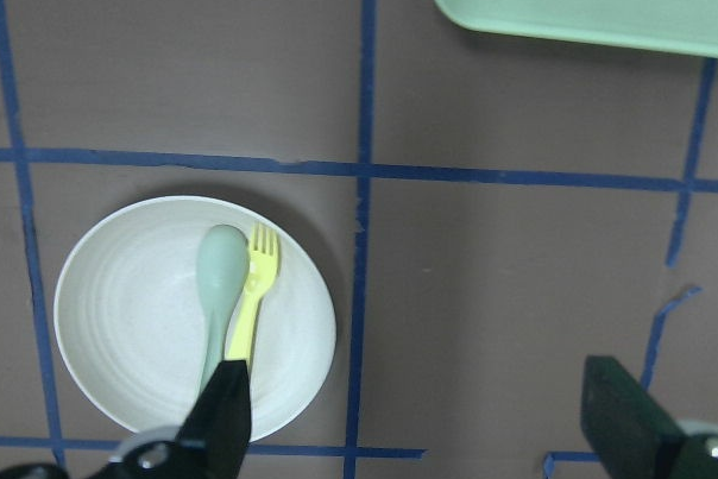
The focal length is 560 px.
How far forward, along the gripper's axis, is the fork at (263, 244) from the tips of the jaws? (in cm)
Estimated 24.0 cm.
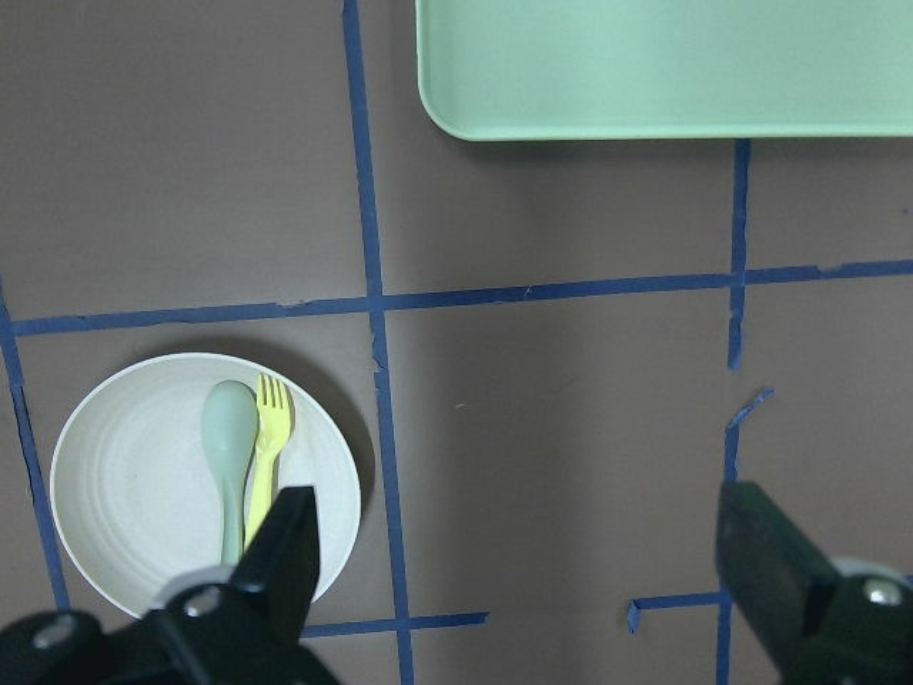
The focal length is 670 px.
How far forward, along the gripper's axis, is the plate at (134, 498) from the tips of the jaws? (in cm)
Estimated 27.1 cm.
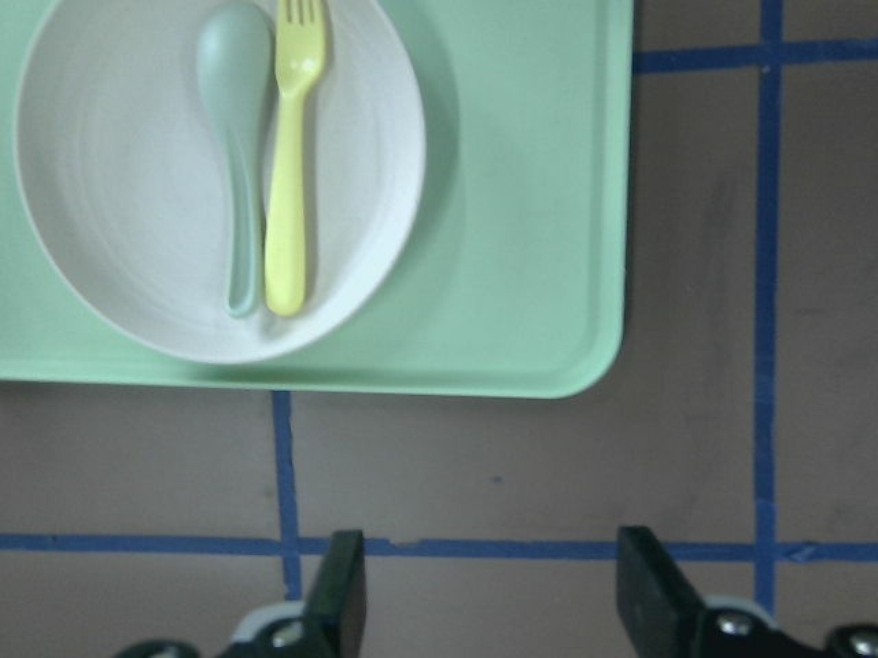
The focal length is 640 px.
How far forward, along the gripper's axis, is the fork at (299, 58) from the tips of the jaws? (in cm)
Estimated 15.8 cm.
